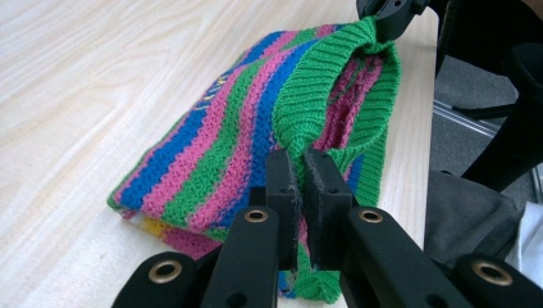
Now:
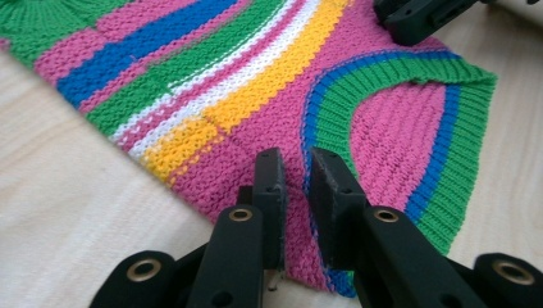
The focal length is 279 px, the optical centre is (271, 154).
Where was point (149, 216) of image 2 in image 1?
[59, 186]
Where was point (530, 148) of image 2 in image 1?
hidden
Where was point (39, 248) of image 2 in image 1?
out of view
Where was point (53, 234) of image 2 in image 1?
out of view
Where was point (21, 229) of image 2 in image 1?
out of view
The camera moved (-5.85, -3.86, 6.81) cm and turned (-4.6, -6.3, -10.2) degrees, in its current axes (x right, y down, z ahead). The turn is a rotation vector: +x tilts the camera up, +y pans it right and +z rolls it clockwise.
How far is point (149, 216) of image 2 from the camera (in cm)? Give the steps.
In image 1: (59, 186)
Lens distortion: small
With the camera's turn undone = (59, 186) rotated by (4.6, 6.3, 10.2) degrees = (104, 129)
Disparity in y = 129 - 216 = -87 px
Pixels from centre = 129 - 154 = -25 px
Depth = (focal length · move down - pixels from centre · move ahead) / disparity = (279 · (-3.86) - (-25) · 6.81) / (-87) = (-1076.94 - (-170.25)) / (-87) = -906.69 / (-87) = 10.4 cm
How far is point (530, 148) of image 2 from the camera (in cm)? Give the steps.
In image 1: hidden, so can't triangulate
Estimated depth ≈ 15.3 cm
